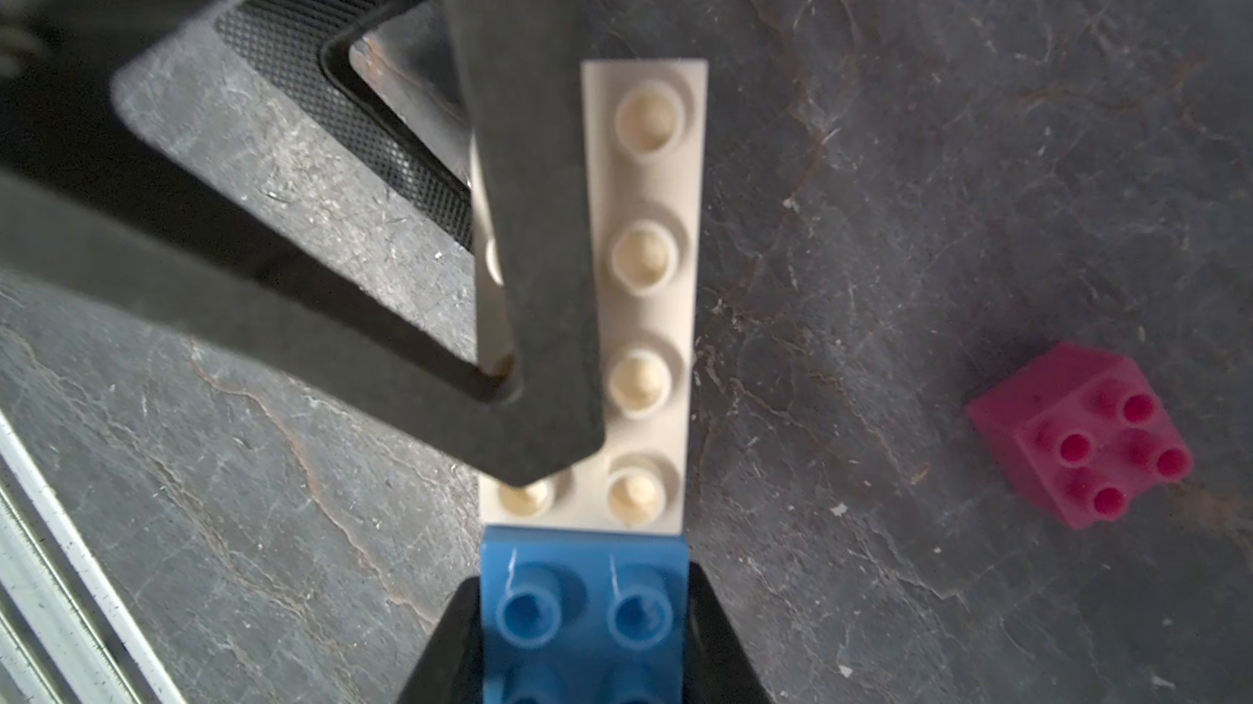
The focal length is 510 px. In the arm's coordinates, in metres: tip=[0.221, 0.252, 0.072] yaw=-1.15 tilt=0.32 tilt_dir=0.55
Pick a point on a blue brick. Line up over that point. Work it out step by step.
Blue brick: pixel (584, 645)
Going straight down, the gripper lands at: (572, 618)
Offset right in the picture: about 0.003 m
Offset up in the picture: about 0.011 m (measured in the arm's xy plane; from this camera angle, the point appears below the landing spot)
Picture right, in the arm's axes = (cos(yaw), sin(yaw)) = (cos(-1.15), sin(-1.15)) = (0.408, -0.913)
Picture up, in the arm's axes = (-sin(yaw), cos(yaw)) = (0.913, 0.408)
Move = offset right * picture right + offset up * picture up = 0.003 * (0.408, -0.913) + 0.011 * (0.913, 0.408) = (0.011, 0.002) m
Target = tip + move = (0.221, 0.252) + (0.011, 0.002) = (0.232, 0.254) m
Distance to move = sqrt(0.011^2 + 0.002^2) = 0.011 m
Lined up to begin with (within 0.02 m)? 0.011 < 0.02, so yes
